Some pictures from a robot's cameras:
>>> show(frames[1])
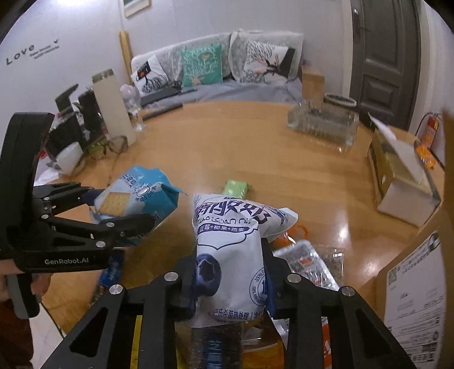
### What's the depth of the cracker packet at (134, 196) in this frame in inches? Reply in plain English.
Relative to the camera, the cracker packet at (134, 196) sits at a depth of 5.8 inches.

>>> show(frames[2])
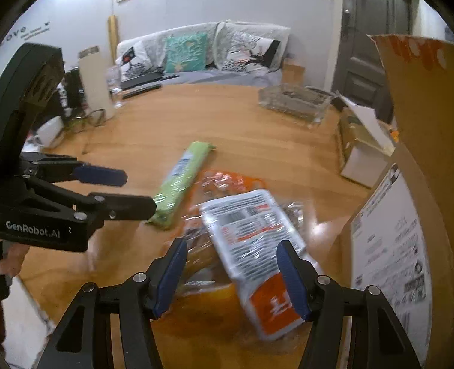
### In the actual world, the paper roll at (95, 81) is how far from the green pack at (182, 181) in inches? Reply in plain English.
Measured in 3D, the distance from the paper roll at (95, 81) to the green pack at (182, 181) is 15.5 inches.

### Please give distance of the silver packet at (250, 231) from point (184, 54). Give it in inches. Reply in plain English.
The 3D distance between the silver packet at (250, 231) and point (184, 54) comes to 64.7 inches.

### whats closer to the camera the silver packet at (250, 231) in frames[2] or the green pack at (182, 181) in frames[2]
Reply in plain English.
Of the silver packet at (250, 231) in frames[2] and the green pack at (182, 181) in frames[2], nearest the camera position is the silver packet.

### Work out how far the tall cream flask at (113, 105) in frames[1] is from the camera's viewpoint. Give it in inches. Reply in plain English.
The camera is separated from the tall cream flask at (113, 105) in frames[1] by 13.8 inches.

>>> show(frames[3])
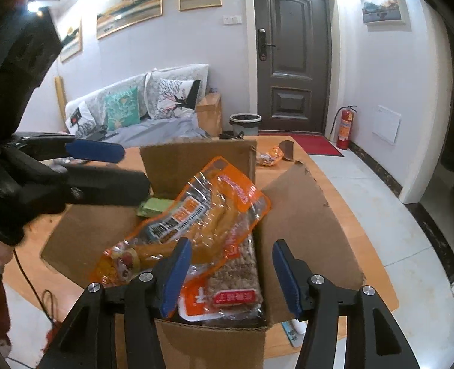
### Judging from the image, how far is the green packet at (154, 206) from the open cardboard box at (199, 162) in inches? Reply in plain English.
The green packet at (154, 206) and the open cardboard box at (199, 162) are 2.9 inches apart.

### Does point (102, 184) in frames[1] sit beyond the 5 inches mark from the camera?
Yes

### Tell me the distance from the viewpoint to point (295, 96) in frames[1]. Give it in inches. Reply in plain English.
The estimated depth of point (295, 96) in frames[1] from the camera is 37.2 inches.

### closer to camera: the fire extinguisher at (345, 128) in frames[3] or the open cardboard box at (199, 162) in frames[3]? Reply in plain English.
When the fire extinguisher at (345, 128) in frames[3] and the open cardboard box at (199, 162) in frames[3] are compared by distance to the camera, the closer is the open cardboard box.

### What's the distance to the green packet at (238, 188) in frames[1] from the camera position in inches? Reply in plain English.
Measured from the camera, the green packet at (238, 188) in frames[1] is 9.2 inches away.

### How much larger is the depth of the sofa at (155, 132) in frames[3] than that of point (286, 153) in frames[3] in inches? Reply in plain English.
The depth gap between point (286, 153) in frames[3] and the farther sofa at (155, 132) in frames[3] is 26.7 inches.

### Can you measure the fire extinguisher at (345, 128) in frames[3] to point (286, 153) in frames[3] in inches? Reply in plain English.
The fire extinguisher at (345, 128) in frames[3] and point (286, 153) in frames[3] sit about 62.9 inches from each other.

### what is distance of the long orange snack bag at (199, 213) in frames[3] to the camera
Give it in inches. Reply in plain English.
The camera is separated from the long orange snack bag at (199, 213) in frames[3] by 6.6 inches.

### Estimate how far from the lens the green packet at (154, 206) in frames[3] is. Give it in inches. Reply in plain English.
The camera sees the green packet at (154, 206) in frames[3] at a depth of 8.0 inches.

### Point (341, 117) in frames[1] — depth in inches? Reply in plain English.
The estimated depth of point (341, 117) in frames[1] from the camera is 14.7 inches.

